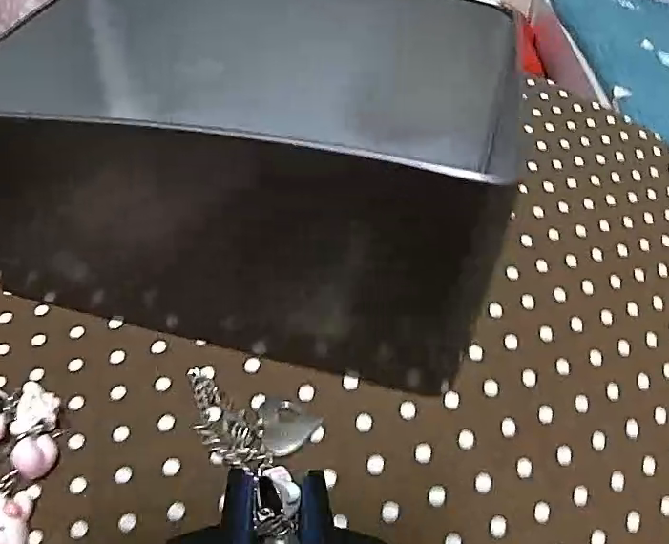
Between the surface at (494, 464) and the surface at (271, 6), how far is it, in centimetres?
13.4 centimetres
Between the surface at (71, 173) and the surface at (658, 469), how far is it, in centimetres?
16.2 centimetres
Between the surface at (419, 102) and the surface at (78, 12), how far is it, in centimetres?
11.5 centimetres
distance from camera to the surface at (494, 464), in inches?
5.3 inches
